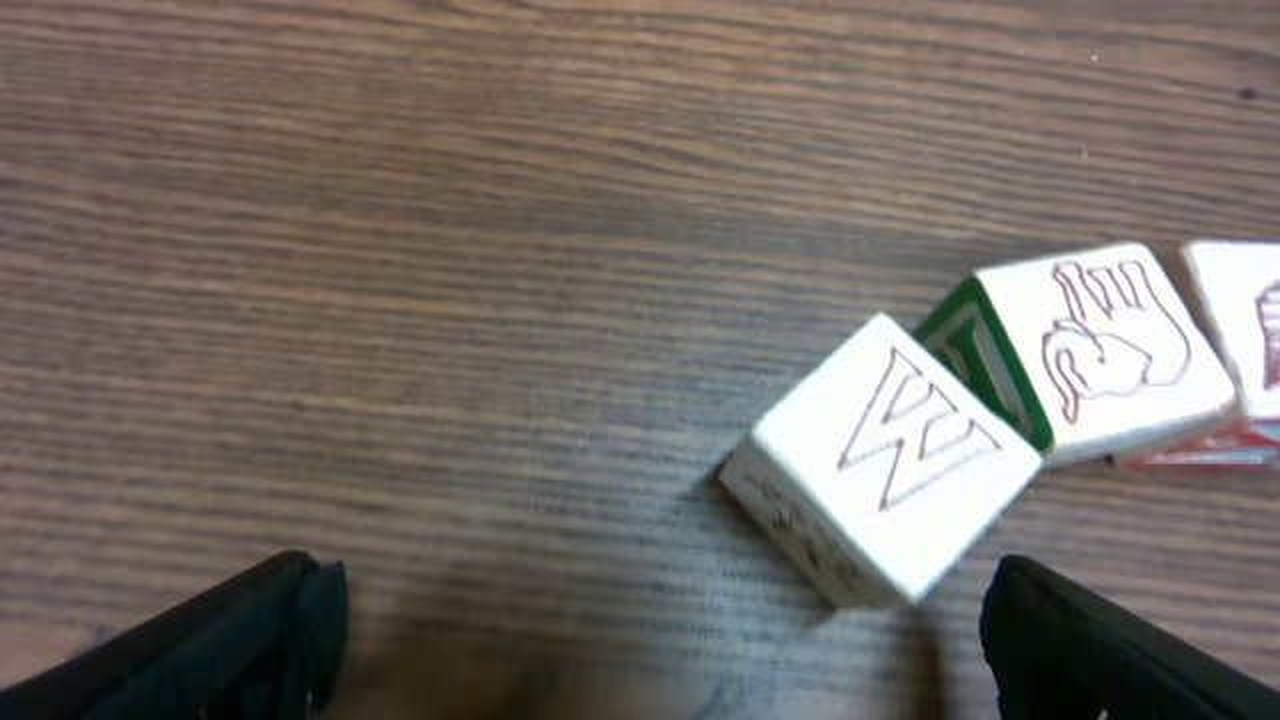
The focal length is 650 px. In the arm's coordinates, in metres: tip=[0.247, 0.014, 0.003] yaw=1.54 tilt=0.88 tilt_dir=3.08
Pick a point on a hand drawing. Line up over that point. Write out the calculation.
Hand drawing: pixel (1111, 347)
Spot straight below the gripper: (633, 599)
Offset right in the image ≈ 0.070 m
Offset up in the image ≈ 0.034 m
Image right, in the arm's axes = (cos(yaw), sin(yaw)) = (cos(1.54), sin(1.54)) = (0.031, 1.000)
Image up, in the arm's axes = (-sin(yaw), cos(yaw)) = (-1.000, 0.031)
Move = offset right * image right + offset up * image up = 0.070 * (0.031, 1.000) + 0.034 * (-1.000, 0.031) = (-0.032, 0.071) m
Target = tip + move = (0.247, 0.014) + (-0.032, 0.071) = (0.215, 0.085) m
Distance to move = sqrt((-0.032)^2 + 0.071^2) = 0.078 m
Lined up before moving (within 0.02 m)? 0.078 >= 0.02, so no
